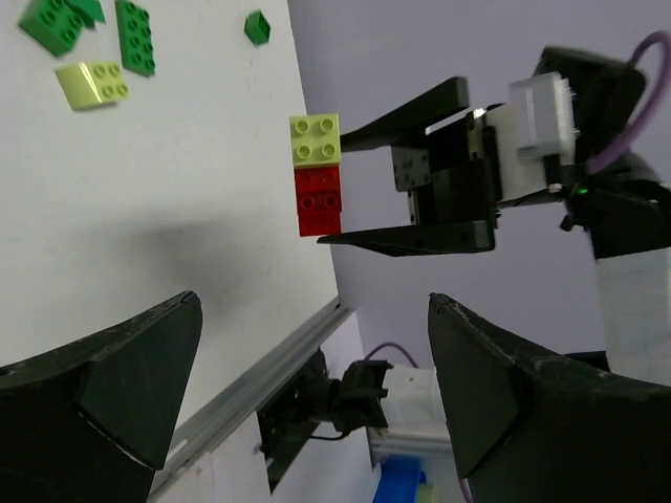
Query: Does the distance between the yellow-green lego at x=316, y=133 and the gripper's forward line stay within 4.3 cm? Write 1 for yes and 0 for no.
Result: 1
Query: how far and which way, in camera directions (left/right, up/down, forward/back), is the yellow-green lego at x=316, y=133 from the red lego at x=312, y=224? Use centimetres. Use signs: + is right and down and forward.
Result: [+0.3, -5.5, -3.8]
